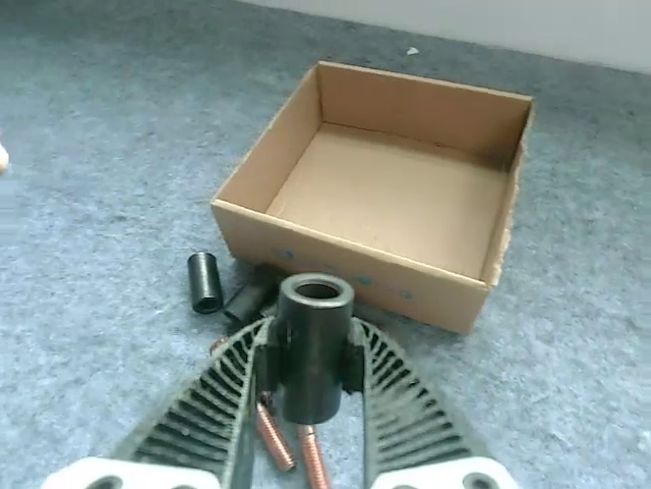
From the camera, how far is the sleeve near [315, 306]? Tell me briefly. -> 105 mm.
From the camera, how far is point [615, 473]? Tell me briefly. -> 211 mm.
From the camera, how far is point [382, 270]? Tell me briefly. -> 231 mm.
